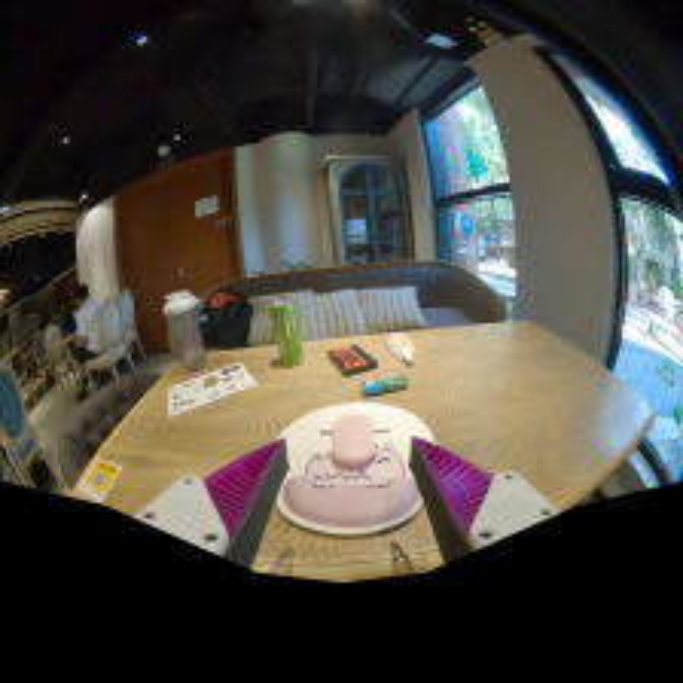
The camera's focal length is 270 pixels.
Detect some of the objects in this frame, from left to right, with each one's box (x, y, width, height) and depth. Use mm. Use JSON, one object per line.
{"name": "white chair", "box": [119, 290, 27, 70], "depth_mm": 2408}
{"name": "clear plastic tumbler", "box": [165, 290, 39, 82], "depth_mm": 584}
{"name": "white sticker sheet", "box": [168, 363, 88, 55], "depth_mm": 587}
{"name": "black backpack", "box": [201, 299, 52, 49], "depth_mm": 1409}
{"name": "striped pillow", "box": [250, 290, 76, 55], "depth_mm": 1360}
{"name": "green bottle", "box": [271, 299, 31, 67], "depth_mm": 587}
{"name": "round mouse pad", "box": [277, 402, 159, 135], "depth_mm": 264}
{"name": "striped pillow", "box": [314, 290, 55, 48], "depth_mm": 1442}
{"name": "black red box", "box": [329, 345, 49, 30], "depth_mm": 603}
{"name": "pink computer mouse", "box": [332, 415, 43, 55], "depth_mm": 357}
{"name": "striped pillow", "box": [357, 287, 70, 45], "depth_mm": 1417}
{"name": "blue green packet", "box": [360, 375, 49, 21], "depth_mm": 477}
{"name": "white bottle", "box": [387, 332, 28, 34], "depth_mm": 625}

